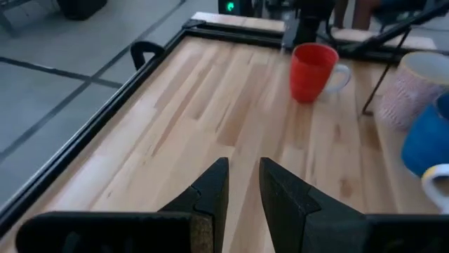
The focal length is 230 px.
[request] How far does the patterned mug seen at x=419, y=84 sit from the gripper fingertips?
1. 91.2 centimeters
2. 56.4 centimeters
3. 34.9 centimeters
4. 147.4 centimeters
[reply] 3. 34.9 centimeters
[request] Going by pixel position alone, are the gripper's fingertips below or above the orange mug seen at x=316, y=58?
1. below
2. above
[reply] 1. below
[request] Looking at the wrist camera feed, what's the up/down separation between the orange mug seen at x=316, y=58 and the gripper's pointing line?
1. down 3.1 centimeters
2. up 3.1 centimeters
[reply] 2. up 3.1 centimeters
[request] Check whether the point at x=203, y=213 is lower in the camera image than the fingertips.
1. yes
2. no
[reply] 1. yes
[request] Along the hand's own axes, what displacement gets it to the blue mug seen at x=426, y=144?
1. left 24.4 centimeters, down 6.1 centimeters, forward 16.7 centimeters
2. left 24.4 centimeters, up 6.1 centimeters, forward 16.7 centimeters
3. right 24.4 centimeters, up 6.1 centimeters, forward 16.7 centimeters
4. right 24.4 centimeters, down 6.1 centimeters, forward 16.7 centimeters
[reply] 4. right 24.4 centimeters, down 6.1 centimeters, forward 16.7 centimeters
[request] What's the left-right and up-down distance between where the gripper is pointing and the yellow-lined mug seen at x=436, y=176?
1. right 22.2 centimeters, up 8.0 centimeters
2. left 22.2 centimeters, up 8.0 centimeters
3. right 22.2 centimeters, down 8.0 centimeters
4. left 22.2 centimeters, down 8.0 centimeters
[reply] 3. right 22.2 centimeters, down 8.0 centimeters
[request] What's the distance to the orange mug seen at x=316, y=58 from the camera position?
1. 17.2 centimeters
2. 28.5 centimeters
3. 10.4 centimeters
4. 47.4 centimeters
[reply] 4. 47.4 centimeters
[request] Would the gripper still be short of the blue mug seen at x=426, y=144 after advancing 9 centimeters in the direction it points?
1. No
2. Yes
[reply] 2. Yes
